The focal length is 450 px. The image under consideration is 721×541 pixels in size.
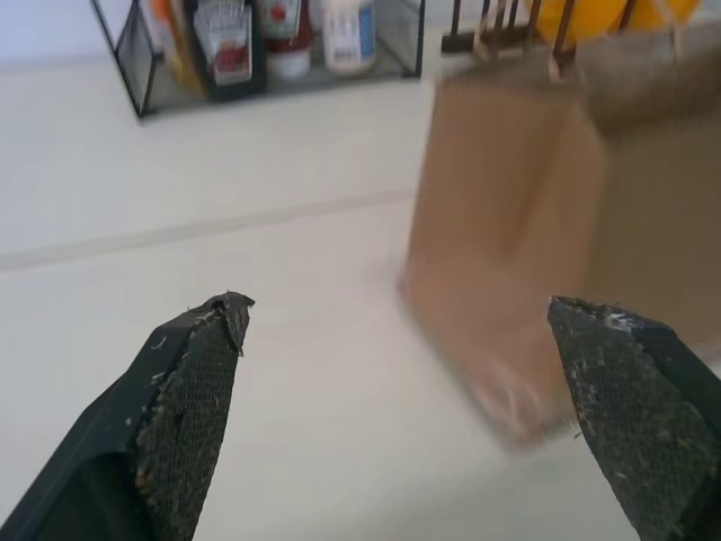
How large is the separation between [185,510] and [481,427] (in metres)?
0.15

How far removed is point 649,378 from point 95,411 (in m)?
0.08

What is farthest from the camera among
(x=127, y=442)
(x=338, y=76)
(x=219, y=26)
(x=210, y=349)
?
(x=338, y=76)

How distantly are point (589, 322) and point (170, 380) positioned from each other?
0.07m

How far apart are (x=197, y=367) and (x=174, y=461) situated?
0.01m

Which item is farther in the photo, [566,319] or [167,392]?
[566,319]

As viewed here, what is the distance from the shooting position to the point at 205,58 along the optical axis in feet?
1.35

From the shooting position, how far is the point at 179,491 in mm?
68

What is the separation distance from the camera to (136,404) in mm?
62

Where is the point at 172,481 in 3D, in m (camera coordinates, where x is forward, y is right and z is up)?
(0.066, -0.028, -0.031)

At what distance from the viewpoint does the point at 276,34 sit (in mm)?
457

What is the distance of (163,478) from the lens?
63mm

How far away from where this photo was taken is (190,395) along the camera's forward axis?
0.07 m

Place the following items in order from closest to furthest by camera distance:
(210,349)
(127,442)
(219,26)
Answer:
(127,442)
(210,349)
(219,26)

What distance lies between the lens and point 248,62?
433 millimetres

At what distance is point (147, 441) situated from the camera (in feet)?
0.20

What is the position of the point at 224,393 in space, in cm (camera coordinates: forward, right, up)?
(9.1, -2.8, -2.4)

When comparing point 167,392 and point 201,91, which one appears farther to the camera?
point 201,91

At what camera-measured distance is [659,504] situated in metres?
0.07

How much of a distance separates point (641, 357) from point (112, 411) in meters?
0.08

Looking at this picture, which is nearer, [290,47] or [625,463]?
[625,463]

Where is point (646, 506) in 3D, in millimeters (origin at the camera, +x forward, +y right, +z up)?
(70, 45, -37)
